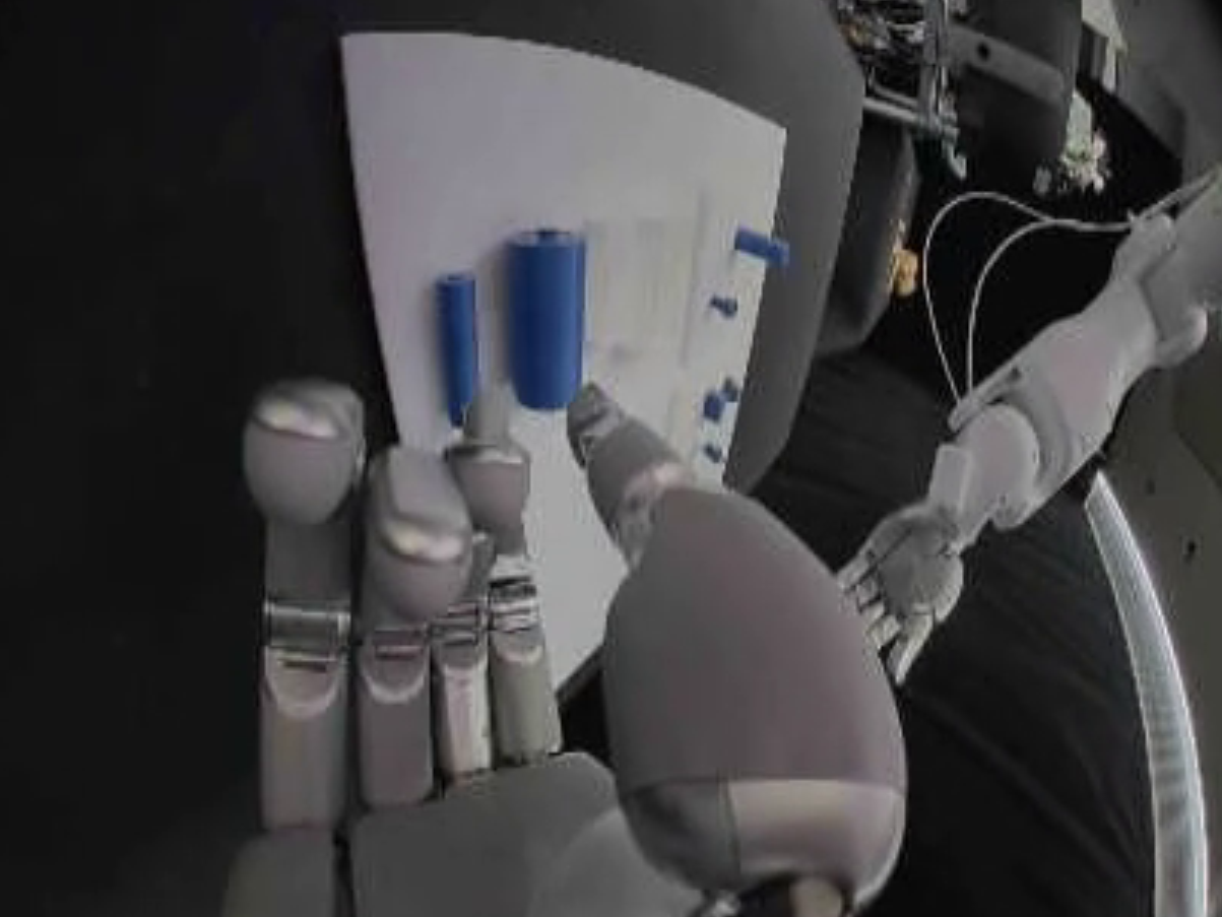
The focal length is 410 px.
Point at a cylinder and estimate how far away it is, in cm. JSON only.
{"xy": [547, 266], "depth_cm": 14.1}
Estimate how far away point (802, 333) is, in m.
0.56
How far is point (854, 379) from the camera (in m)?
2.01
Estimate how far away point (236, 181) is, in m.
0.08
